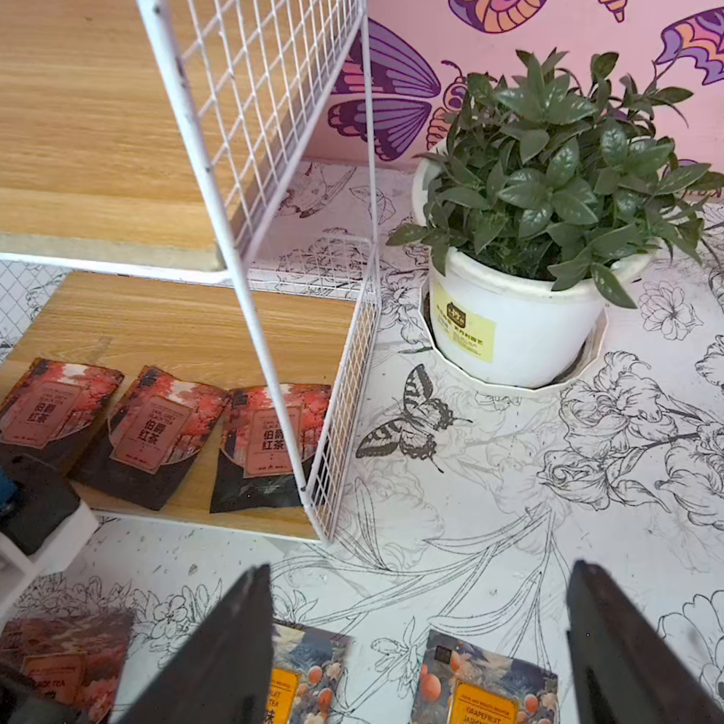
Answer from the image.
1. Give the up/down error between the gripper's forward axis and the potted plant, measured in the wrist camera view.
Up 3.0 cm.
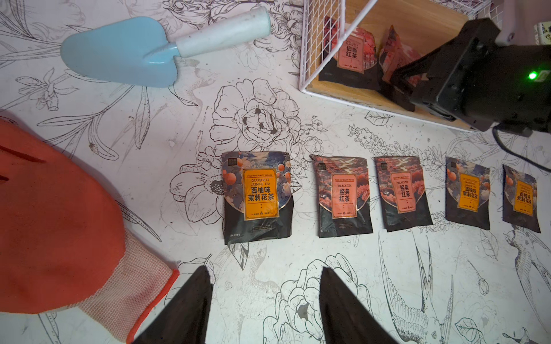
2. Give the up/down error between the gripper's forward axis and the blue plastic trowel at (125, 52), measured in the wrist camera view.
Up 9.9 cm.
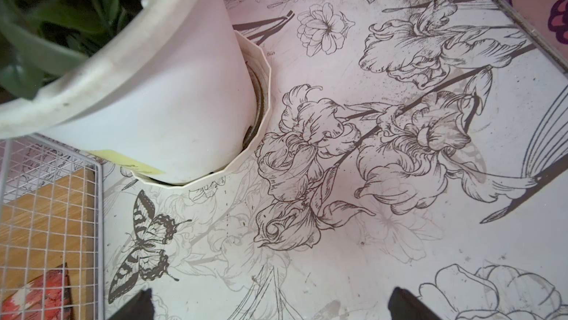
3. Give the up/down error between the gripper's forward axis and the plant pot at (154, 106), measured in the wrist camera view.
Up 5.6 cm.
